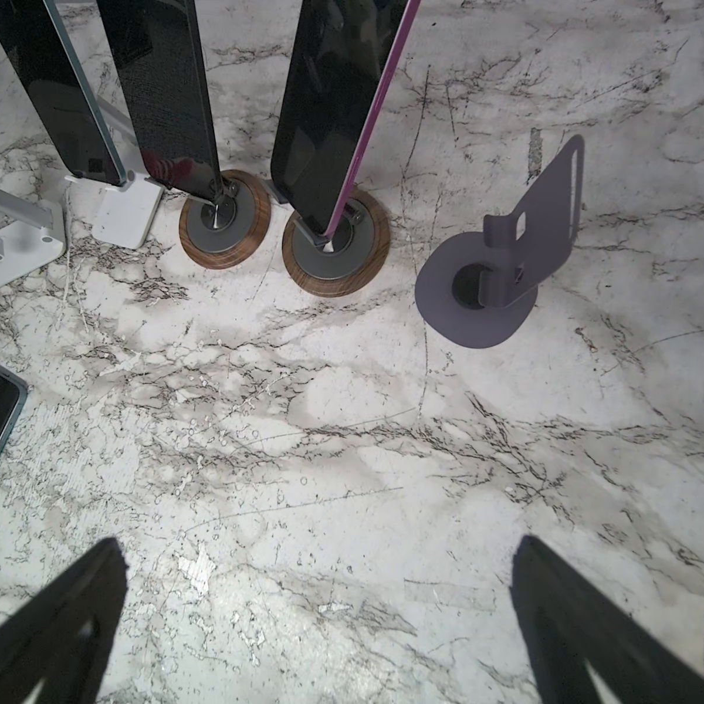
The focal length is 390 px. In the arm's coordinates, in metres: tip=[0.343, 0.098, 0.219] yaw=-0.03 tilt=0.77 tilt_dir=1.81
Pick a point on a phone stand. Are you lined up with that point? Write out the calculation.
Phone stand: at (459, 287)
Going straight down, the gripper lands at: (383, 488)
Offset right in the image ≈ 0.065 m
Offset up in the image ≈ 0.136 m
Image right, in the arm's axes = (cos(yaw), sin(yaw)) = (cos(-0.03), sin(-0.03)) = (1.000, -0.030)
Image up, in the arm's axes = (-sin(yaw), cos(yaw)) = (0.030, 1.000)
Move = offset right * image right + offset up * image up = 0.065 * (1.000, -0.030) + 0.136 * (0.030, 1.000) = (0.069, 0.134) m
New position = tip + move = (0.343, 0.098) + (0.069, 0.134) = (0.412, 0.232) m
Length of the move = sqrt(0.069^2 + 0.134^2) = 0.151 m
Lined up (within 0.02 m)? 0.151 >= 0.02, so no
